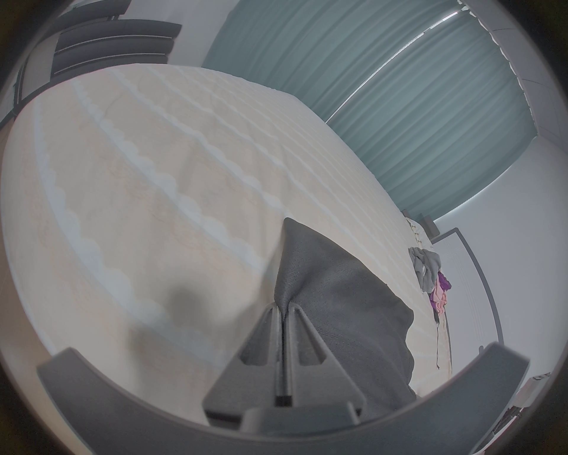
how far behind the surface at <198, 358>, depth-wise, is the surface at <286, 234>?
9.5 cm
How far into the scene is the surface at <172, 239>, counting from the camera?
9.5 cm
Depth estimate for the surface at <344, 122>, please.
119.5 cm
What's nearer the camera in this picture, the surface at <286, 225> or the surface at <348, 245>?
the surface at <286, 225>
